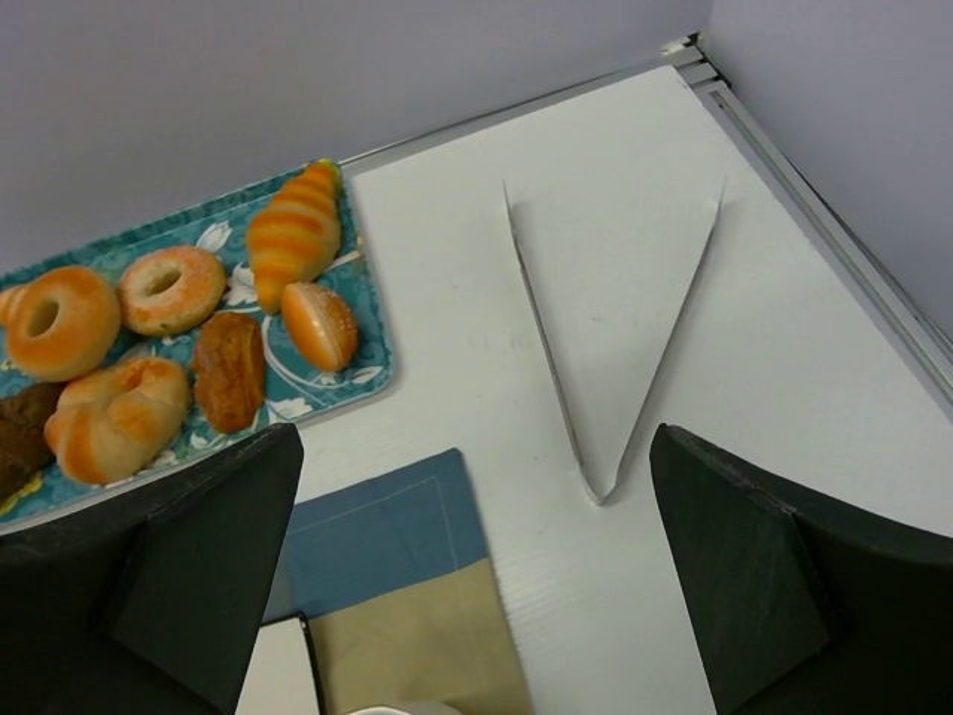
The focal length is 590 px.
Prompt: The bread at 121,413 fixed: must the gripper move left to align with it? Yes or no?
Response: Yes.

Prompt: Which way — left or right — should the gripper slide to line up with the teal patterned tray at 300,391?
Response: left

